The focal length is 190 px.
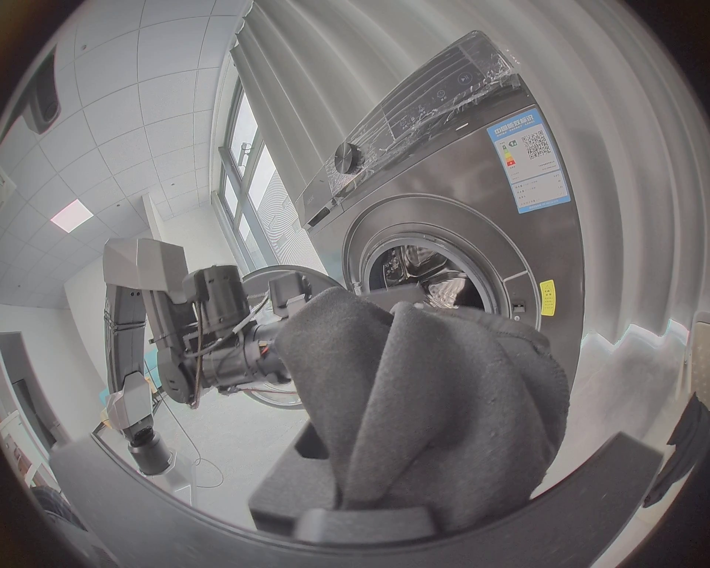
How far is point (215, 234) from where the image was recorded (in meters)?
3.236

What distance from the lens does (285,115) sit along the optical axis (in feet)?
2.831

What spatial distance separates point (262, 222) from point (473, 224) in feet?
9.278

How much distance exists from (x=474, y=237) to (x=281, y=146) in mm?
1271

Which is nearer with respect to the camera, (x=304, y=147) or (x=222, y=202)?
(x=304, y=147)

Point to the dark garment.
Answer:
(444,399)

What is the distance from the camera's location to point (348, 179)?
1.124 ft

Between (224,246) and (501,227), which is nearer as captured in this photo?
(501,227)

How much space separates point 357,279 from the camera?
1.686 ft

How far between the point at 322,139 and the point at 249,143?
160.6 centimetres

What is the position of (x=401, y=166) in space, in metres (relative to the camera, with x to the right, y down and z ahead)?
(0.070, -0.180, 0.262)

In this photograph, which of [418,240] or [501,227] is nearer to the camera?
[501,227]

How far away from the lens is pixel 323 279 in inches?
19.81

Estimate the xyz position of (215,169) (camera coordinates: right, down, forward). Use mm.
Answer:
(-2380, -1938, 2518)

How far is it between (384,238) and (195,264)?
3.887m

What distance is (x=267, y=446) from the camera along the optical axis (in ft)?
2.209

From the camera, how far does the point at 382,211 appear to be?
341 mm

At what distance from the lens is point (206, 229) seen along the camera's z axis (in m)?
3.107
